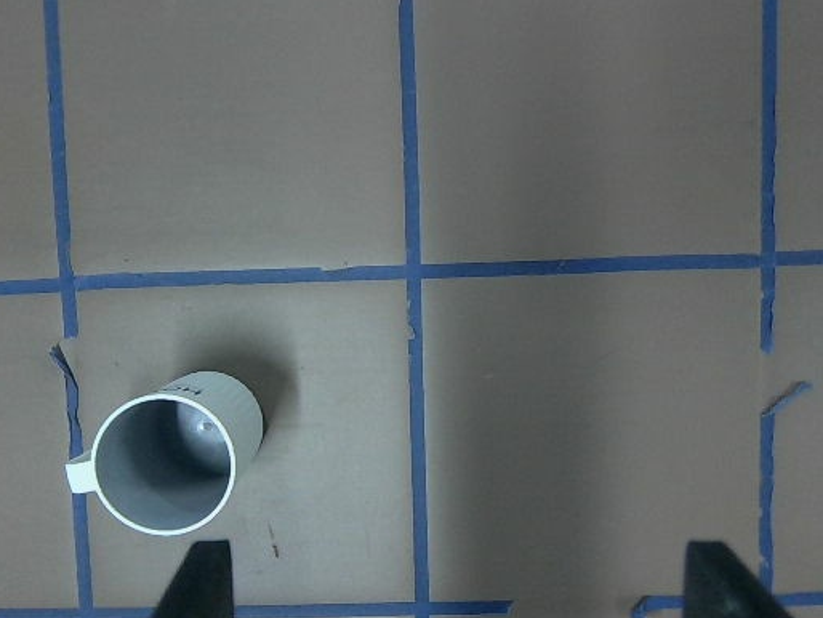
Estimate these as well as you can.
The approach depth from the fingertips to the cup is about 33.0 centimeters.
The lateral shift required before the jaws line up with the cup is 17.0 centimeters to the left.
